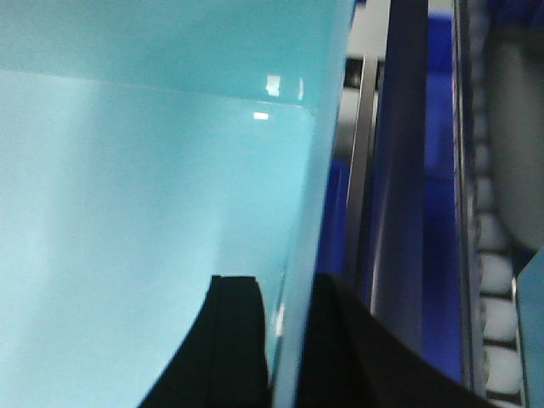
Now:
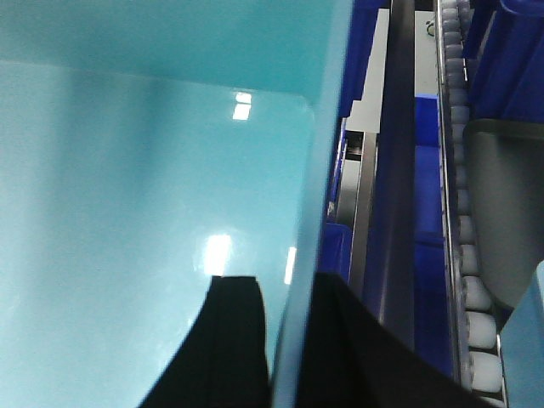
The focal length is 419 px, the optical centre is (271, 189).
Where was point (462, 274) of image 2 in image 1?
[476, 212]
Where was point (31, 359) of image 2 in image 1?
out of view
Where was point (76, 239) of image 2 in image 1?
out of view
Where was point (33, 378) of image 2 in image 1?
out of view
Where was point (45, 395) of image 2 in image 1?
out of view
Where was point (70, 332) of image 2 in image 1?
out of view
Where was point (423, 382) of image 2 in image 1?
on the gripper
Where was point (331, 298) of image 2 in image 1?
on the gripper
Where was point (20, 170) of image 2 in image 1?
out of view
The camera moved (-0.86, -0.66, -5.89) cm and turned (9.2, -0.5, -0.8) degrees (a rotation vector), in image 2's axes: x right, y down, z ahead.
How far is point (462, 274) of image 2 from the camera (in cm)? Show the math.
In image 1: (476, 212)
Lens distortion: small
With the camera's turn undone = (476, 212) rotated by (-9.2, 0.5, 0.8) degrees = (484, 284)
Disparity in x = 484 − 462 = 22 px
Pixels from centre = 484 − 271 = 213 px
Depth = (focal length × move right − pixels from centre × move ahead) ÷ disparity = (419 × (-0.86) − 213 × (-5.89)) ÷ 22 = (-360.34 − (-1254.57)) ÷ 22 = 894.23 ÷ 22 = 40.6 cm
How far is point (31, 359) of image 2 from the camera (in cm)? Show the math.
In image 1: out of view, so can't triangulate
Depth by eye ≈ 19.8 cm
